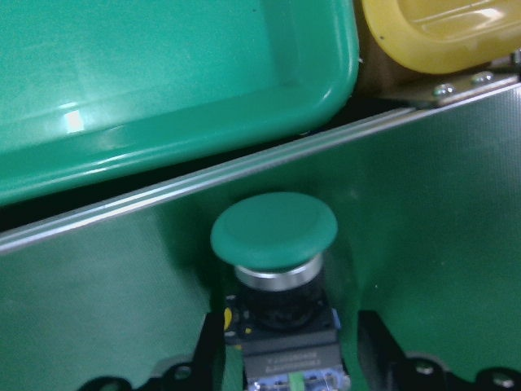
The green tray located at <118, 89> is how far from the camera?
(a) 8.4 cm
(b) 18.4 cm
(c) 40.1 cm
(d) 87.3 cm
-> (b)
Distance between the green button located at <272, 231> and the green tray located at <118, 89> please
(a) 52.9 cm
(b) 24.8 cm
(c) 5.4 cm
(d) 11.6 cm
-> (d)
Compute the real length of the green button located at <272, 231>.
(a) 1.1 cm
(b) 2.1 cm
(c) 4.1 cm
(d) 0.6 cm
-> (c)
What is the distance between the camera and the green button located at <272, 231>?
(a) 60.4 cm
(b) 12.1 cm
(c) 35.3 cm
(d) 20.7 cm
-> (b)
